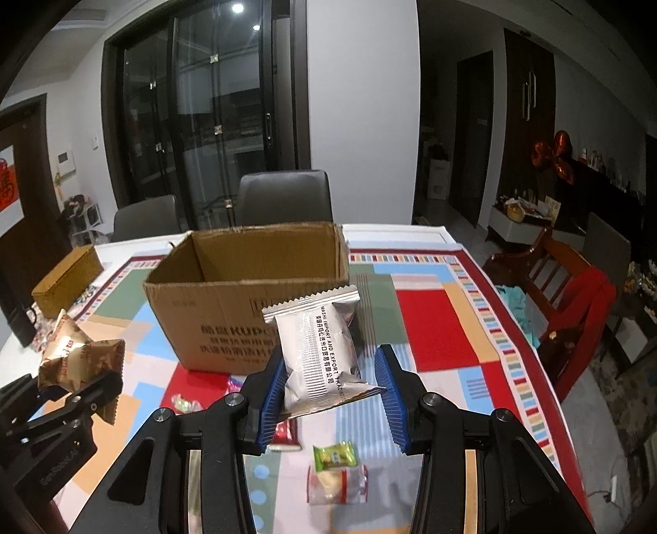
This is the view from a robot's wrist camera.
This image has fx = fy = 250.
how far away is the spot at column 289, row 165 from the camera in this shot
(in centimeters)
137.3 centimetres
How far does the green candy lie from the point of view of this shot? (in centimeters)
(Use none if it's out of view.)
21.6 centimetres
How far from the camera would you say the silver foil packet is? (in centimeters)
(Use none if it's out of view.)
10.2 centimetres
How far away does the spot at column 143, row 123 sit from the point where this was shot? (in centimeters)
116.8 centimetres
